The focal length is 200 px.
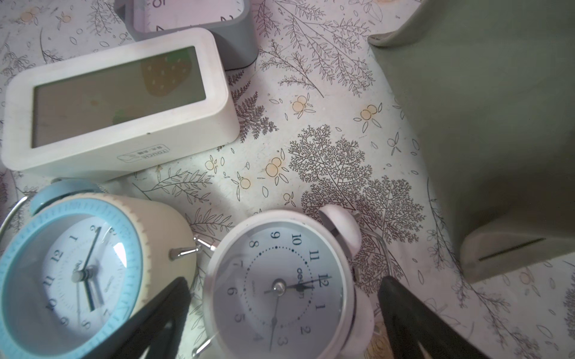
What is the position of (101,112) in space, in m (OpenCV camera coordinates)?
(-0.118, -0.039, 0.130)

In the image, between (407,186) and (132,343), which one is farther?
(407,186)

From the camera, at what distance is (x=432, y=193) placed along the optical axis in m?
0.17

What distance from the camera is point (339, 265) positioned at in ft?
0.34

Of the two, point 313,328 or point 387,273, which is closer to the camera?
point 313,328

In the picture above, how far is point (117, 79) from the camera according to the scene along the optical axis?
0.448ft

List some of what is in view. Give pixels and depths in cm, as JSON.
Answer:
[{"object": "white twin-bell clock", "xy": [277, 289], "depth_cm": 10.4}]

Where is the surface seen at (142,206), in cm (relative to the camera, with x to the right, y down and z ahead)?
(-8.6, 1.7, 12.2)

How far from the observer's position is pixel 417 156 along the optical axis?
0.17 metres

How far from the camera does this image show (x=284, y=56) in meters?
0.20

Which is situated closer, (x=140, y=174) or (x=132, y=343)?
(x=132, y=343)

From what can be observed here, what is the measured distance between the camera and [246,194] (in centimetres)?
16.4

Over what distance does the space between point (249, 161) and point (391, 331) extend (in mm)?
135

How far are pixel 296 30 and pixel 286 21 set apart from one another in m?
0.01

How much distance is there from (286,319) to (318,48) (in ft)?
0.69

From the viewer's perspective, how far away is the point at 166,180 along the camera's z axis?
0.547 ft

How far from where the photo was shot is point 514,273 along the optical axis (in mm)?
150

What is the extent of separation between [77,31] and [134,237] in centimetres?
23.5
